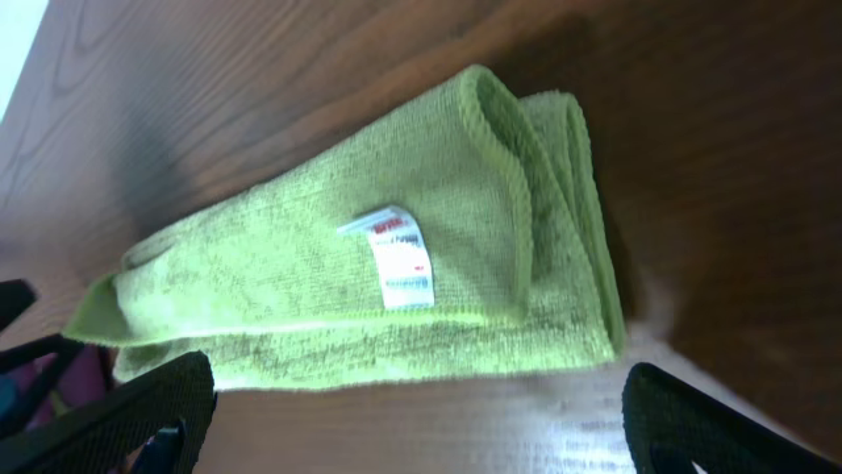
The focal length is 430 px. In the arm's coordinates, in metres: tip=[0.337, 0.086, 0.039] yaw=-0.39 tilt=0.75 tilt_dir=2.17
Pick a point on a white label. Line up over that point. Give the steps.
White label: at (390, 225)
Where the gripper would land: (486, 355)
Error right in the image ≈ -0.028 m
Error up in the image ≈ 0.036 m
Image right, in the arm's axes = (cos(yaw), sin(yaw)) = (cos(-0.39), sin(-0.39)) = (0.925, -0.380)
Image up, in the arm's axes = (-sin(yaw), cos(yaw)) = (0.380, 0.925)
Move = error right × image right + error up × image up = -0.028 × (0.925, -0.380) + 0.036 × (0.380, 0.925) = (-0.012, 0.044) m
Target = tip + move = (0.337, 0.086) + (-0.012, 0.044) = (0.325, 0.130) m
Distance to move = √((-0.012)² + 0.044²) = 0.046 m
Lined up before the move (within 0.02 m)? 0.046 ≥ 0.02, so no
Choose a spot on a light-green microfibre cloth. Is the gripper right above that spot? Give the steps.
Light-green microfibre cloth: at (244, 287)
Where the gripper would land: (486, 355)
Error right in the image ≈ -0.110 m
Error up in the image ≈ 0.008 m
Image right, in the arm's axes = (cos(yaw), sin(yaw)) = (cos(-0.39), sin(-0.39)) = (0.925, -0.380)
Image up, in the arm's axes = (-sin(yaw), cos(yaw)) = (0.380, 0.925)
Move = error right × image right + error up × image up = -0.110 × (0.925, -0.380) + 0.008 × (0.380, 0.925) = (-0.099, 0.049) m
Target = tip + move = (0.337, 0.086) + (-0.099, 0.049) = (0.238, 0.135) m
Distance to move = √((-0.099)² + 0.049²) = 0.110 m
Lined up (within 0.02 m)? 0.110 ≥ 0.02, so no
